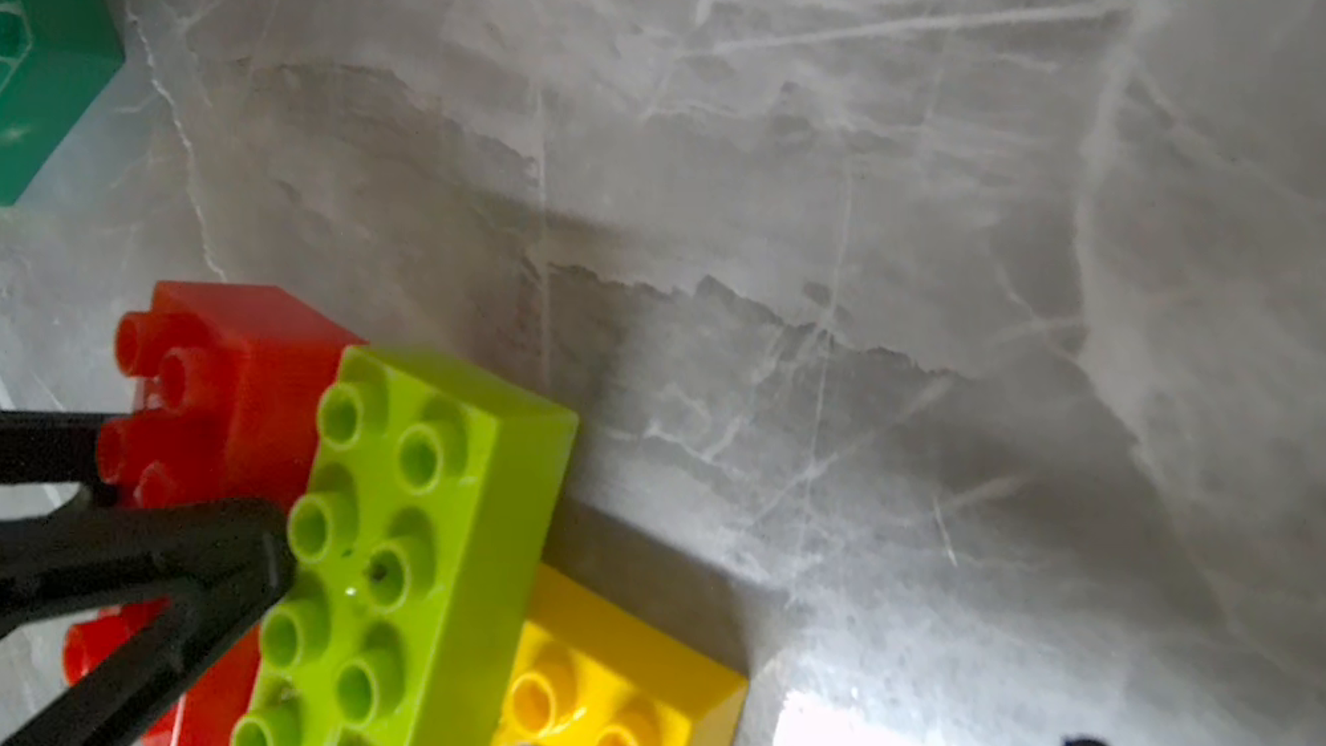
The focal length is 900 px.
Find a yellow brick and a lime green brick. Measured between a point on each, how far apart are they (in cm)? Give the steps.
Yellow brick: at (619, 697), depth: about 13.6 cm
Lime green brick: at (414, 531), depth: about 12.7 cm
Difference in the image plane: about 3.7 cm
Depth difference = 13.6 - 12.7 = 0.9 cm
Straight-line distance = sqrt(difference in the image plane^2 + depth difference^2) = sqrt(3.7^2 + 0.9^2) = 3.8 cm
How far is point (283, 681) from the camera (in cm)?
13.5
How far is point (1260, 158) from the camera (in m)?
0.11
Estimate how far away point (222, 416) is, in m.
0.13
